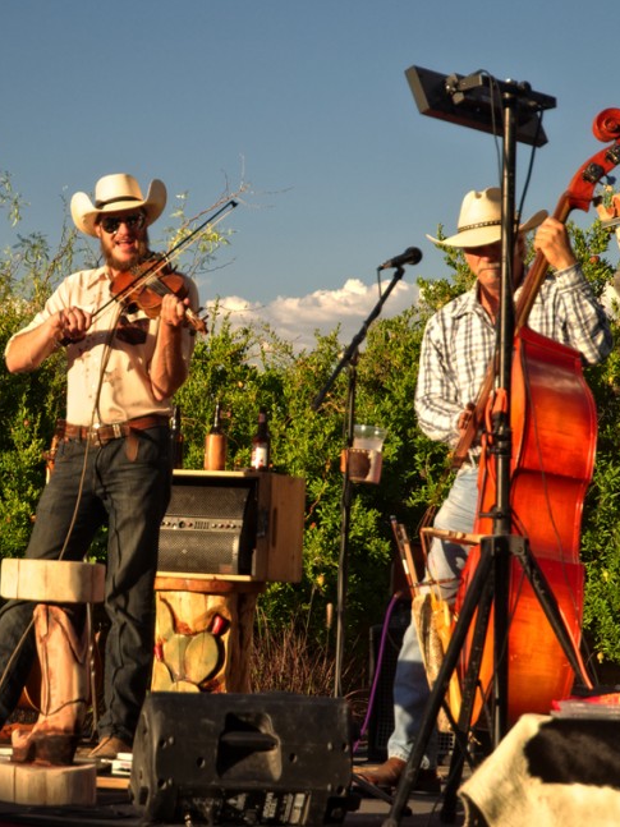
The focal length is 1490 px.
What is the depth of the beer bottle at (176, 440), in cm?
660.9
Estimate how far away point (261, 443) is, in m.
6.98
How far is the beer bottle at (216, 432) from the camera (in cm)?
695.3
